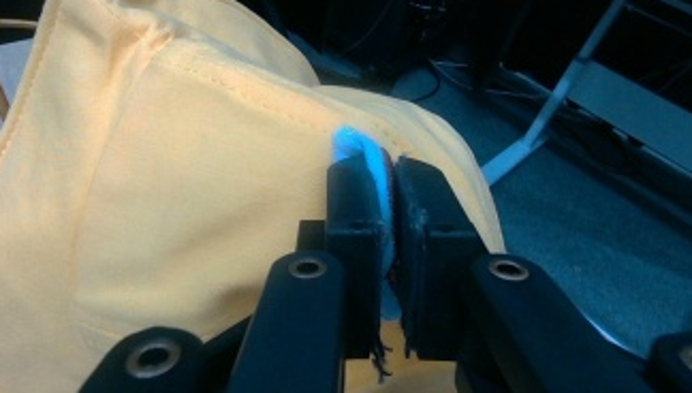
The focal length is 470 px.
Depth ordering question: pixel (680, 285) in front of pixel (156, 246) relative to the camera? no
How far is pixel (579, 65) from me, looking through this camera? 1.474 meters
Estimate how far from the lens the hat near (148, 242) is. 0.141 meters
